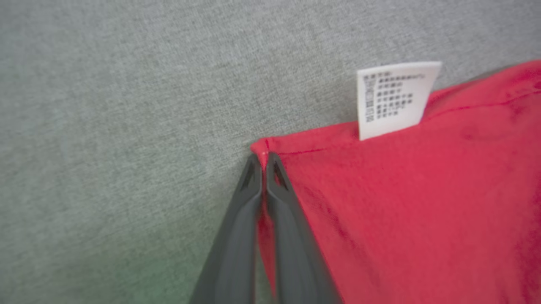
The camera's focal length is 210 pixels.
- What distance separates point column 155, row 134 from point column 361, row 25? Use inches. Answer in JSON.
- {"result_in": 4.4}
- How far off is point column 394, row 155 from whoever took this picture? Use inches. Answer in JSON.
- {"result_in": 3.9}
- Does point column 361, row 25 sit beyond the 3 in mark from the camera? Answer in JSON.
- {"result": true}
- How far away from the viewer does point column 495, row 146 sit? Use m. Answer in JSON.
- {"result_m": 0.102}
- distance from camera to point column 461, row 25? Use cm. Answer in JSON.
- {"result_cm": 10.7}
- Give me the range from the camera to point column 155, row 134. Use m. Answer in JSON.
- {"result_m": 0.090}
